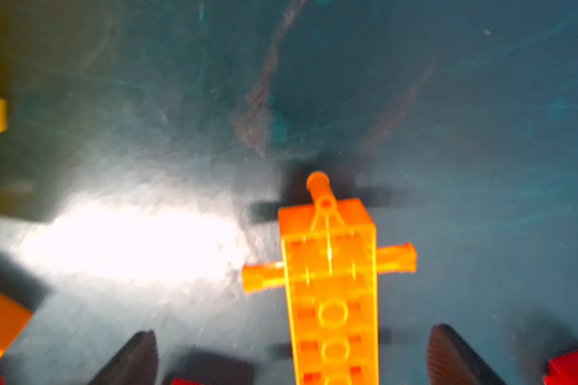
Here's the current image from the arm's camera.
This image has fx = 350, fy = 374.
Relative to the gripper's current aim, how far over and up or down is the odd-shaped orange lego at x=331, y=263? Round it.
2 cm to the right; 1 cm up
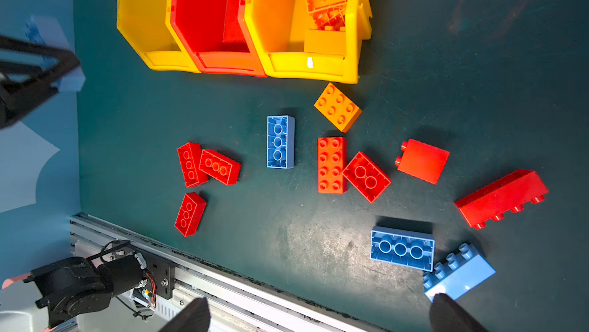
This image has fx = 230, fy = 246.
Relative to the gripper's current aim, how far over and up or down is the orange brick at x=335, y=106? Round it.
3 cm to the right; 4 cm up
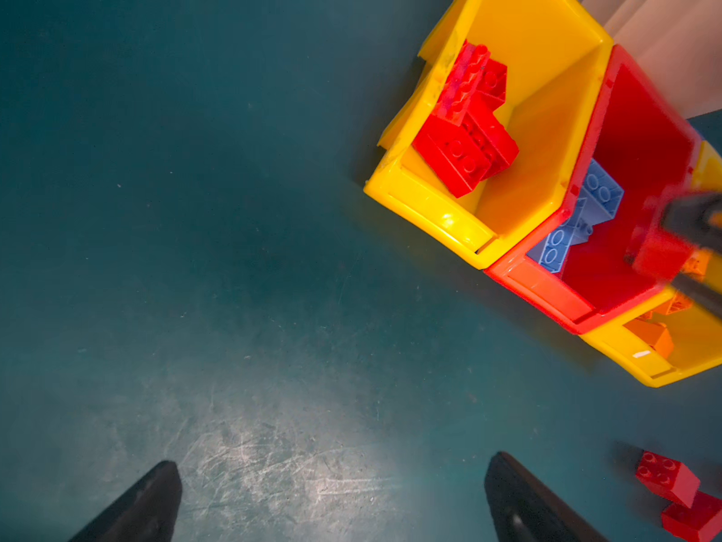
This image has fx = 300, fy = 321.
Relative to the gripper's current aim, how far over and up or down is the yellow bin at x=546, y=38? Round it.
17 cm to the right; 15 cm up
